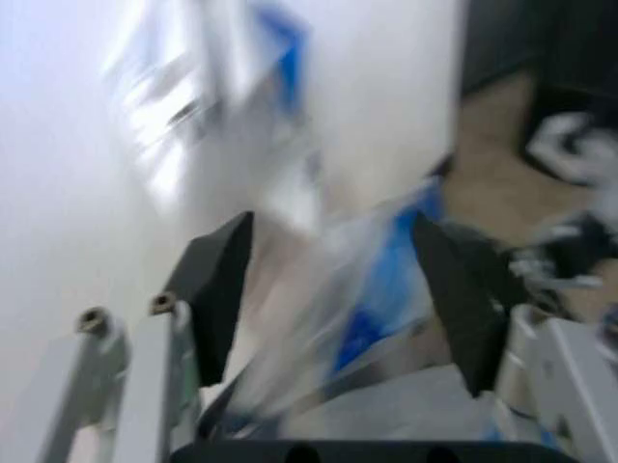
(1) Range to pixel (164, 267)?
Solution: Its depth is about 43.0 centimetres.
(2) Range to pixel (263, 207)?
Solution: Its depth is about 40.2 centimetres.
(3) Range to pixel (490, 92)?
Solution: Its depth is about 101.5 centimetres.
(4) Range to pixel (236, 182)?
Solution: Its depth is about 35.9 centimetres.
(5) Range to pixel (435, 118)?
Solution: Its depth is about 67.4 centimetres.
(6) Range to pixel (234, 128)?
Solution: Its depth is about 33.8 centimetres.
